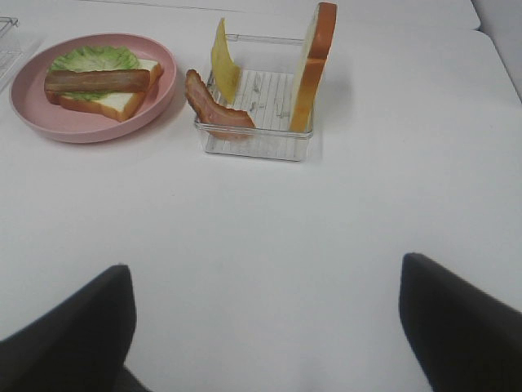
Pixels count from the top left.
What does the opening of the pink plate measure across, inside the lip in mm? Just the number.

197

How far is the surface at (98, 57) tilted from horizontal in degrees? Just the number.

2

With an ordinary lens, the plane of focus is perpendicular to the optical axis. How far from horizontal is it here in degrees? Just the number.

38

